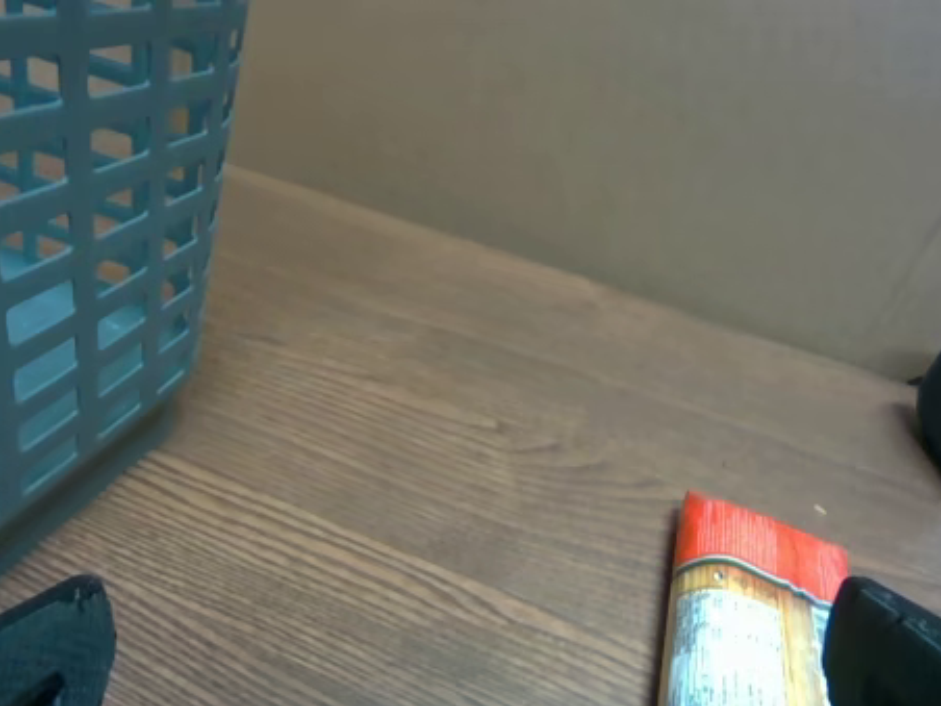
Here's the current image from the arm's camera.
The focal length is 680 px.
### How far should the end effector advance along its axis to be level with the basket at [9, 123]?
Around 4.4 inches forward.

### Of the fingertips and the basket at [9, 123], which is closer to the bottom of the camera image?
The fingertips are closer to the bottom edge than the basket at [9, 123].

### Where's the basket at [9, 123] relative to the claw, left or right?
Left, as far as I can tell.

